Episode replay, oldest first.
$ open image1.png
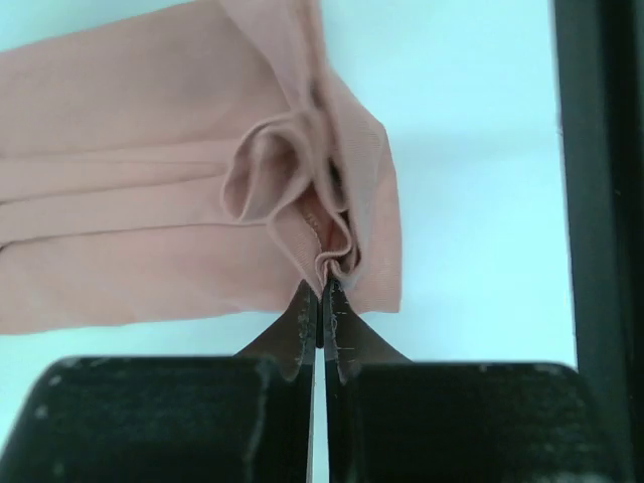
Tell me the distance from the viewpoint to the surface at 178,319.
Around 10.1 in

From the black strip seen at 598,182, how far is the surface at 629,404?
Around 4.9 in

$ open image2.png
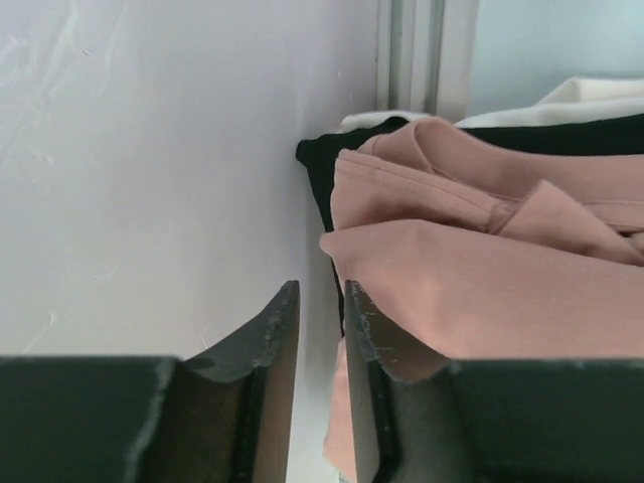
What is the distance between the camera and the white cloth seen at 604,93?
Around 6.5 in

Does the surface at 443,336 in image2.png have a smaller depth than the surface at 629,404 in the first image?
Yes

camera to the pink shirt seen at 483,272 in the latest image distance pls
Around 5.3 in

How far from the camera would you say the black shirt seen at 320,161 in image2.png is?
Around 8.5 in

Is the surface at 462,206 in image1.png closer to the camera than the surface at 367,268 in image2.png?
No

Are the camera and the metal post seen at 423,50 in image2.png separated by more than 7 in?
Yes

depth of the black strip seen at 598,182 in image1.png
Around 7.9 in

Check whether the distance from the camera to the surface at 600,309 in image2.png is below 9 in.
Yes

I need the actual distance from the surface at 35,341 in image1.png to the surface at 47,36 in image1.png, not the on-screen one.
Around 8.7 in

